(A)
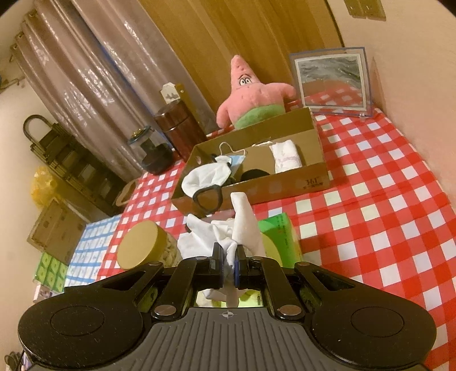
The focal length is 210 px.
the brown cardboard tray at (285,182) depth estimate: 0.37 meters.
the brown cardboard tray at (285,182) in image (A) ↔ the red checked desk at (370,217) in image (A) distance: 0.16 meters.
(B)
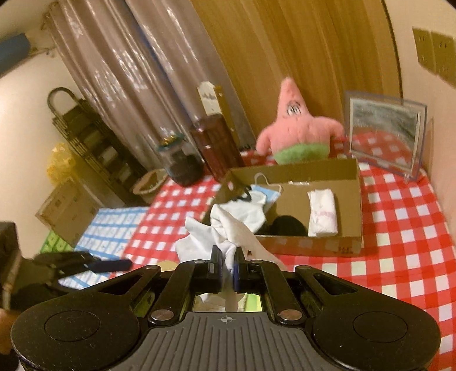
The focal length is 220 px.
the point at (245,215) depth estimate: 0.43 meters.
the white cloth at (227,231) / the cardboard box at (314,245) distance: 0.26 meters.
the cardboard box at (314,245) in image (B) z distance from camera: 0.35 meters.
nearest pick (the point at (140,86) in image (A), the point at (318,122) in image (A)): The point at (318,122) in image (A).
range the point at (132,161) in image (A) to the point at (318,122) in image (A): 1.98 meters.
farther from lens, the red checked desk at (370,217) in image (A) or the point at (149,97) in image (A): The point at (149,97) in image (A).
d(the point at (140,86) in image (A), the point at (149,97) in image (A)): 0.12 meters.
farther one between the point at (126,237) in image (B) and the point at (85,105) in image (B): The point at (85,105) in image (B).
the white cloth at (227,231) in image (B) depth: 0.15 meters.
